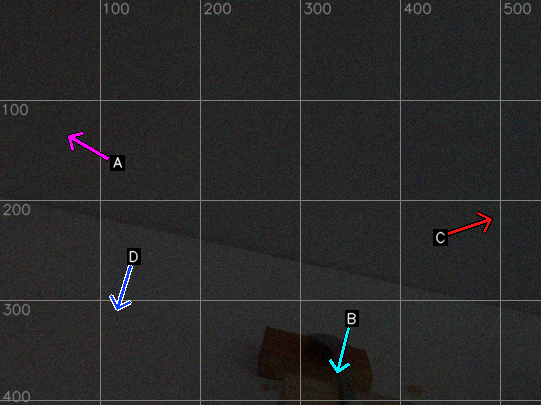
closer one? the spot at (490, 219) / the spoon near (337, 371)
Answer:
The spoon near (337, 371).
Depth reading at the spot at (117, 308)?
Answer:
32.1 cm.
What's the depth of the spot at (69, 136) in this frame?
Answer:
47.1 cm.
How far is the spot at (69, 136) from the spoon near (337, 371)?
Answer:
33.9 cm.
